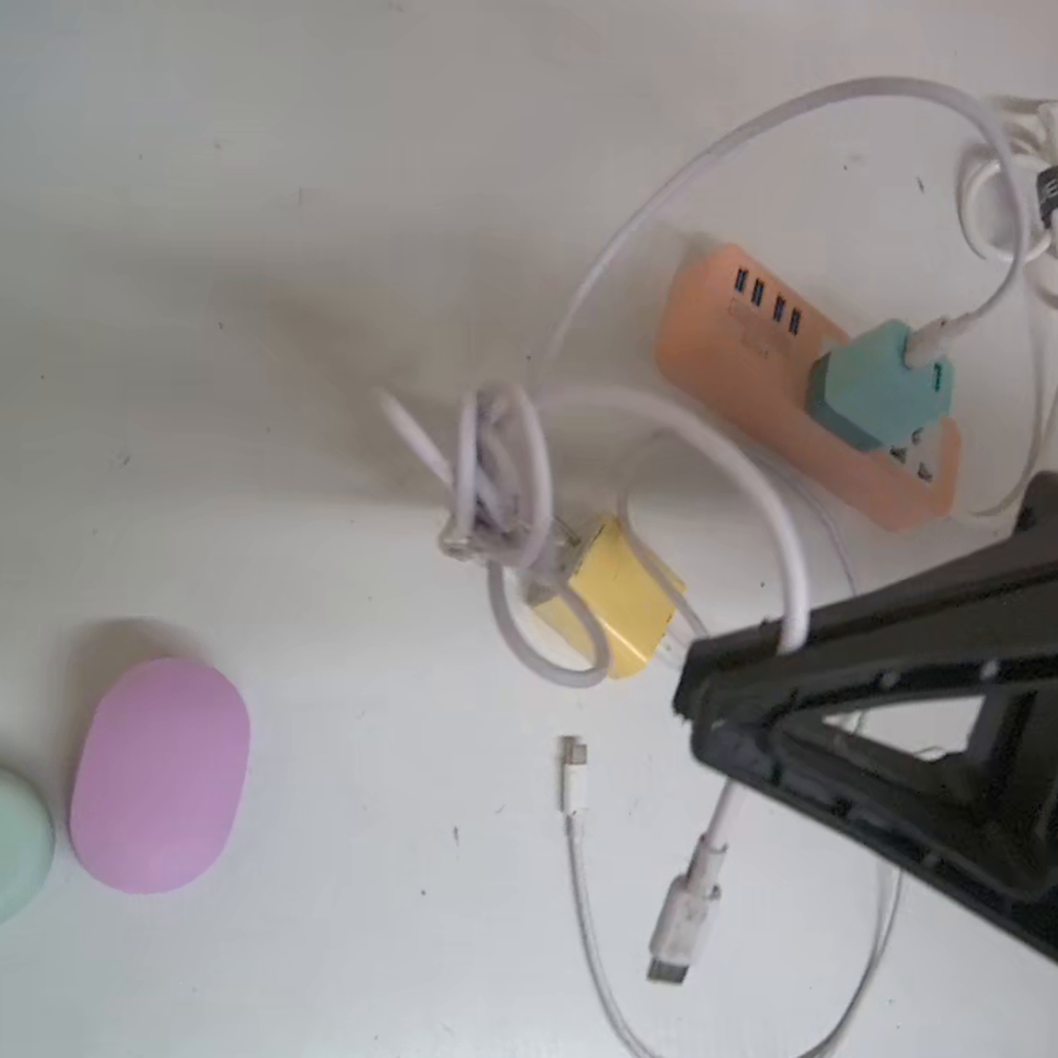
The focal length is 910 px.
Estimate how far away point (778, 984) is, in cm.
37.6
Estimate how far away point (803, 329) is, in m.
0.392
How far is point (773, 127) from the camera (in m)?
0.445
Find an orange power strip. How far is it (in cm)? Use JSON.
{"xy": [728, 325], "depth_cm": 36.9}
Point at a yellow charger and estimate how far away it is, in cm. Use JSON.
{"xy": [624, 595], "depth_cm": 32.7}
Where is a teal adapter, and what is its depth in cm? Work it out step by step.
Pixel: (878, 387)
Edge pixels: (833, 348), (928, 431)
Size in pixels = √((928 - 833)² + (431 - 348)²) = 126 px
Real size ≈ 5.0 cm
Depth = focal length × real size / size in pixels = 910 × 5.0 / 126 = 36.1 cm
